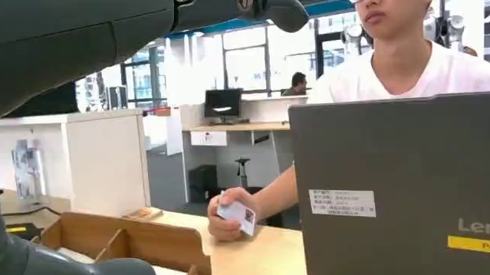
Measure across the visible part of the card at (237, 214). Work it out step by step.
True size: about 6.8 cm
Edges: (225, 205), (254, 227)
Size in the image = sqrt((254 - 225)^2 + (227 - 205)^2) = 36 px
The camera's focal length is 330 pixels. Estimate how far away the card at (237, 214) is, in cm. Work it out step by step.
Distance = focal length * true size / size in the image = 330 * 6.8 / 36 = 62.3 cm
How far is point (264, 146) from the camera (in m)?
2.562
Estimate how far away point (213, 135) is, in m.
2.650
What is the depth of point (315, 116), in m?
0.316
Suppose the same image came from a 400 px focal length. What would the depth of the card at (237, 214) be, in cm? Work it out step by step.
Distance = focal length * true size / size in the image = 400 * 6.8 / 36 = 75.6 cm
